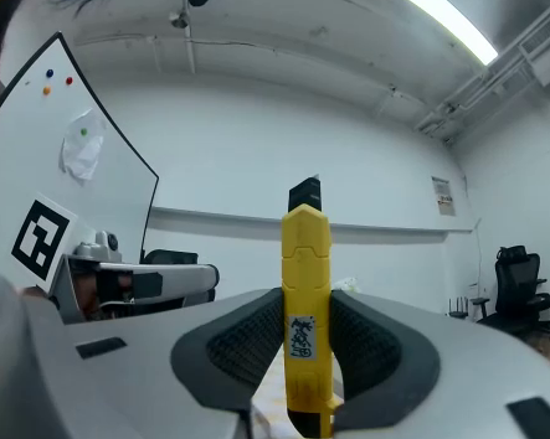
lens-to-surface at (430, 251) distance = 1.81 meters.
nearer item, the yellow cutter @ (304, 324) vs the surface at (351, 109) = The yellow cutter @ (304, 324).
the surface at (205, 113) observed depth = 1.65 meters.
